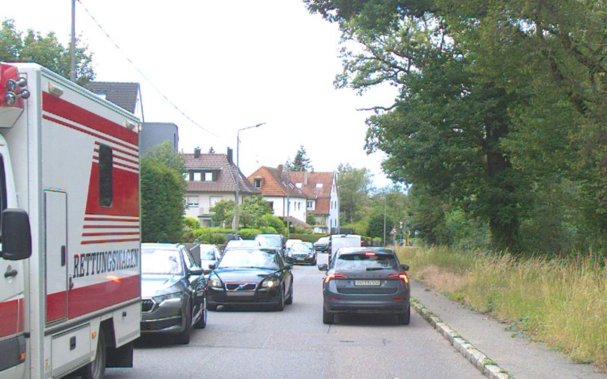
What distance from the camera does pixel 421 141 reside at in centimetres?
3483

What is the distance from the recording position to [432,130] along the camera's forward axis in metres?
33.5

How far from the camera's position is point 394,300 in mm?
17912

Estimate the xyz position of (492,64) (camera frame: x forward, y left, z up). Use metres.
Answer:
(25.60, -4.98, 3.14)

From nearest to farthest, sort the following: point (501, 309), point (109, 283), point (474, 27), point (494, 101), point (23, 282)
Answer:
point (23, 282) → point (109, 283) → point (501, 309) → point (474, 27) → point (494, 101)

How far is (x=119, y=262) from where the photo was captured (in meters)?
10.4

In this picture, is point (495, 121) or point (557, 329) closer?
point (557, 329)

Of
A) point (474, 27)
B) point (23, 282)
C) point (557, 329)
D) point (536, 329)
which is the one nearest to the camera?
point (23, 282)

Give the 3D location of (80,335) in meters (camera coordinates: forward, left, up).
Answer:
(8.73, 1.97, -1.23)

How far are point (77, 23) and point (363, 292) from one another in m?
11.1

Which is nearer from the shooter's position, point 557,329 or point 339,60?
point 557,329

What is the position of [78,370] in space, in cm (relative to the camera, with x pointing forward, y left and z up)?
(869, 198, -152)

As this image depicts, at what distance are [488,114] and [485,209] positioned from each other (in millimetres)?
3202

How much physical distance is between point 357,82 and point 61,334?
6219 centimetres

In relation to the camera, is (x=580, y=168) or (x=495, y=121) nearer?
(x=580, y=168)

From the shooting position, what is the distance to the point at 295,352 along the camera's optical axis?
46.1 feet

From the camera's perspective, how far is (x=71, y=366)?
8486 mm

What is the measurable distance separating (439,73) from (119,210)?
2587cm

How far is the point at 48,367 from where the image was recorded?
7.88m

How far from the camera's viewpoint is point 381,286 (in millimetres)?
17782

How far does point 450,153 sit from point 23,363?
2714cm

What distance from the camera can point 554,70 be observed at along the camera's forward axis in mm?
25887

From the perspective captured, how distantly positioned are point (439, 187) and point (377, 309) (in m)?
17.7
